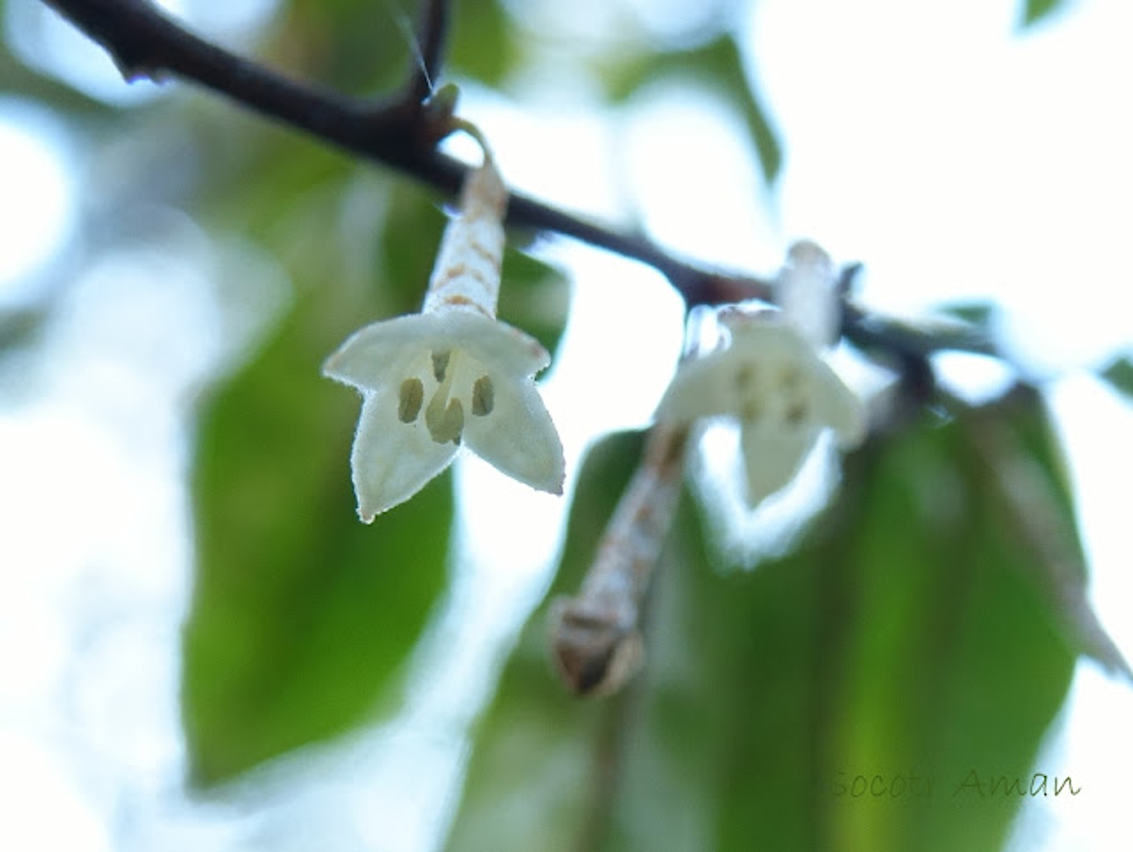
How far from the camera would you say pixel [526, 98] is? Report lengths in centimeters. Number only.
12.3

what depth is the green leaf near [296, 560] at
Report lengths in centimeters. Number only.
9.5

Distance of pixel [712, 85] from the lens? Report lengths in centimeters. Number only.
11.5

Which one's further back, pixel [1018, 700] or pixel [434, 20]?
pixel [1018, 700]

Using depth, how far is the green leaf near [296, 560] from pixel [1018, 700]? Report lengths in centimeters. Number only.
3.5

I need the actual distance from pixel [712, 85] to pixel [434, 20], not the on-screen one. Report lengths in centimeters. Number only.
5.1

